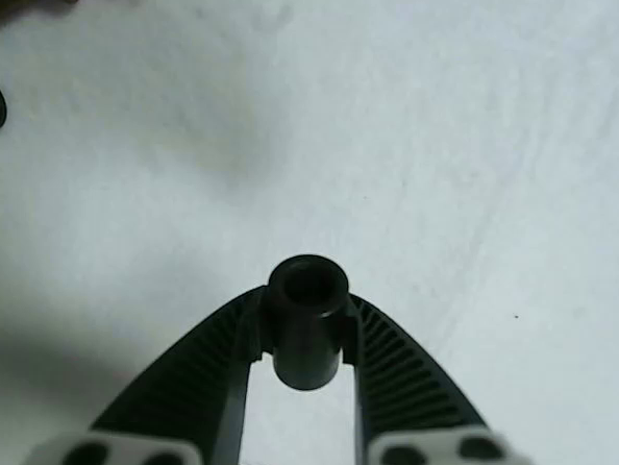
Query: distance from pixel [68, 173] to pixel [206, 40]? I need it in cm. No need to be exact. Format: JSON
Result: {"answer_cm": 7}
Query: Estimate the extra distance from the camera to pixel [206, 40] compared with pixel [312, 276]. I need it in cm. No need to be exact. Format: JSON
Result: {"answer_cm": 4}
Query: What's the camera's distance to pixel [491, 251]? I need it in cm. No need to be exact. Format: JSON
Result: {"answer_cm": 18}
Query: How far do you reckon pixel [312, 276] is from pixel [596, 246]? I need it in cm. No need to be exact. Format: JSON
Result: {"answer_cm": 12}
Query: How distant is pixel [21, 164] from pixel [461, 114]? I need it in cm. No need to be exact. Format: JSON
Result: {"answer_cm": 16}
